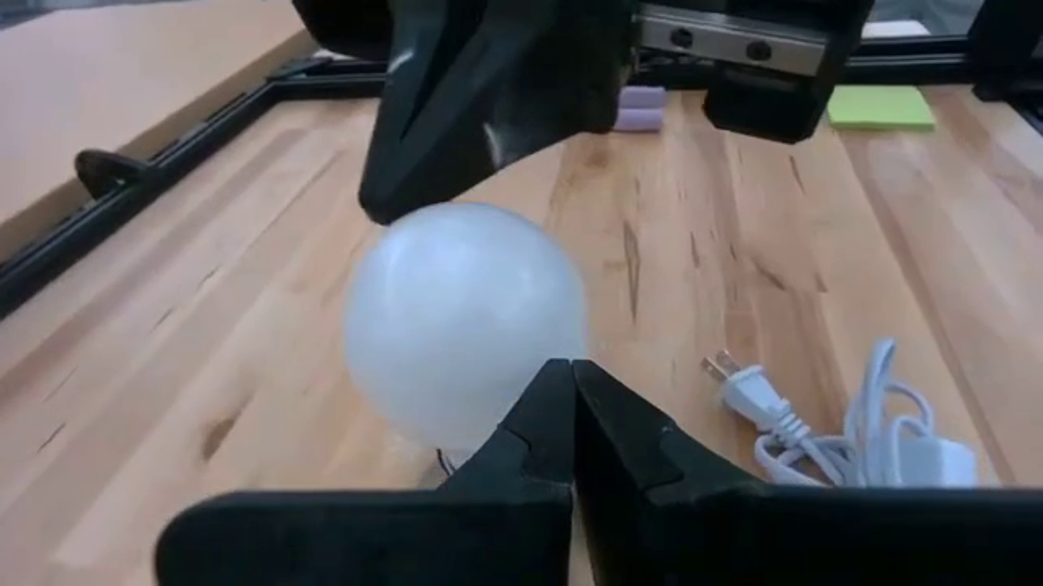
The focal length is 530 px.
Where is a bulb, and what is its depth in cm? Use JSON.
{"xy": [465, 311], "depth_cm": 11.3}
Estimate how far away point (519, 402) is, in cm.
8.3
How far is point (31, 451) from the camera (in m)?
0.271
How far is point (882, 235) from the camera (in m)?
0.336
